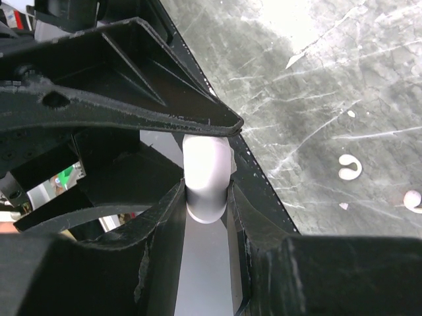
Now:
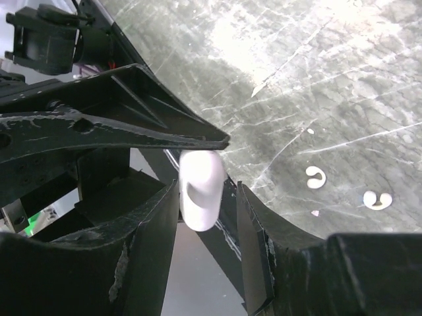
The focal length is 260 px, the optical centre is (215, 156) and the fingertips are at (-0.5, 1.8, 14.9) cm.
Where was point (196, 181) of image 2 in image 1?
[198, 174]
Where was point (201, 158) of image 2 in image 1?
[205, 148]
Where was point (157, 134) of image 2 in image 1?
[149, 114]
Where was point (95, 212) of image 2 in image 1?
[96, 191]
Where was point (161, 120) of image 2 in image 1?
[158, 94]
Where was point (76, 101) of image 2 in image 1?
[53, 66]
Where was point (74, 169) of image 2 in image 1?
[71, 142]
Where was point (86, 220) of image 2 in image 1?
[86, 199]
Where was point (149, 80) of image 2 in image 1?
[151, 41]
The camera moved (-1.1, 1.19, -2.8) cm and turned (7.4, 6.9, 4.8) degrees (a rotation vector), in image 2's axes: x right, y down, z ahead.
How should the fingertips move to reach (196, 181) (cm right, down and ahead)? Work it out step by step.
In image 1: (198, 174)
Lens distortion: small
With the camera's turn undone = (198, 174) rotated by (-7.4, -6.9, -4.8) degrees = (169, 212)
Shift in y = 212 - 181 = 31 px
Pixels from centre = 212 - 156 = 56 px
Depth = (focal length × move down - pixels from centre × move ahead) / shift = (260 × 1.19 - 56 × (-2.8)) / 31 = (309.4 - (-156.8)) / 31 = 466.2 / 31 = 15.0 cm
Right of the camera = (x - centre x) × depth / focal length = (196 - 215) × 15.0 / 260 = -1.1 cm
Down from the camera = (y - centre y) × depth / focal length = (181 - 156) × 15.0 / 260 = 1.4 cm
Offset = (right, down, depth) - fingertips = (-1.1, 1.4, 15.0) - (-0.5, 1.8, 14.9) = (-0.6, -0.4, 0.1) cm
If I closed now, would that point be between the fingertips? yes
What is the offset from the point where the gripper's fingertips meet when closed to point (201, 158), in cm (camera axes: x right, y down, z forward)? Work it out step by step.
In image 1: (205, 148)
Lens distortion: small
With the camera's turn undone = (205, 148) rotated by (-7.4, -6.9, -4.8) degrees = (174, 184)
Shift in x = 174 - 201 = -27 px
Pixels from centre = 174 - 215 = -41 px
Depth = (focal length × move right - pixels from centre × move ahead) / shift = (260 × (-1.1) - (-41) × (-2.8)) / (-27) = (-286 - 114.8) / (-27) = -400.8 / (-27) = 14.8 cm
Right of the camera = (x - centre x) × depth / focal length = (201 - 215) × 14.8 / 260 = -0.8 cm
Down from the camera = (y - centre y) × depth / focal length = (158 - 156) × 14.8 / 260 = 0.1 cm
Offset = (right, down, depth) - fingertips = (-0.8, 0.1, 14.8) - (-0.5, 1.8, 14.9) = (-0.3, -1.7, -0.1) cm
If I closed now, would that point be between the fingertips? maybe
